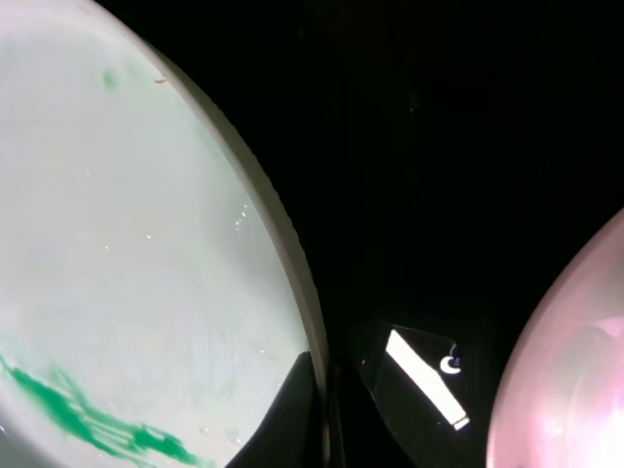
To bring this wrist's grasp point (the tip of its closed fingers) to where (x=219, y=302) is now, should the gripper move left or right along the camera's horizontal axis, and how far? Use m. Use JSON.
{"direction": "left", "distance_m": 0.027}

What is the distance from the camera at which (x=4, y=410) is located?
0.162 meters

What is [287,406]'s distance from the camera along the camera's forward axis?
0.224 ft

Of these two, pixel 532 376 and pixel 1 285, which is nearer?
pixel 532 376

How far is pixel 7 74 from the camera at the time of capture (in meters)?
0.123

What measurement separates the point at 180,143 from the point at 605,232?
10.2 centimetres

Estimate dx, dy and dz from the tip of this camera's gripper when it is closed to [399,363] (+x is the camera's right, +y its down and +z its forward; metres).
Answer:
(0.022, 0.001, 0.019)

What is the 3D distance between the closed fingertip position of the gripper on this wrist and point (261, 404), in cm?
3.5

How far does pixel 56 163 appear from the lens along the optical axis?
0.411 ft

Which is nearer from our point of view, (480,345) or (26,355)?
(480,345)

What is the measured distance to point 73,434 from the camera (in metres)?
0.156

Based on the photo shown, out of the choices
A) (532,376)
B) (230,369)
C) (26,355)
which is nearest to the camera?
(532,376)

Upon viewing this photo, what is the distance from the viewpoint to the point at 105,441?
0.151m

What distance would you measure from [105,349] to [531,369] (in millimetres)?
126

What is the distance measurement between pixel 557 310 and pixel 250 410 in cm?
8.7

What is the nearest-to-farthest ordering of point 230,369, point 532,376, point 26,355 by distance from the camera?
point 532,376 → point 230,369 → point 26,355

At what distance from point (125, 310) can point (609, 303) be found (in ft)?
0.425

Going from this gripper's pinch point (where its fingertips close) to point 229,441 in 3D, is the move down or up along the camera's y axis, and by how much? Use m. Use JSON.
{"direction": "down", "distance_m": 0.030}

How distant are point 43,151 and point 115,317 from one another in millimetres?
55

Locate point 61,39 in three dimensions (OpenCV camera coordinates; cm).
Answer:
(-6.7, -5.2, 11.4)

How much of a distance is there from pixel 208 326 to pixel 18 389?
0.309 ft

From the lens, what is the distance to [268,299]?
0.372 ft

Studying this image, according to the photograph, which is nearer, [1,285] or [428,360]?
[428,360]

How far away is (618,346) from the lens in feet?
0.300

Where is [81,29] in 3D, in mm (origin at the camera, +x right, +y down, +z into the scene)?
(-61, -54, 111)

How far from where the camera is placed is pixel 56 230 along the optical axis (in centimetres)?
13.2

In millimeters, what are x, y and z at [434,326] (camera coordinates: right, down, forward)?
(32, 24, 108)
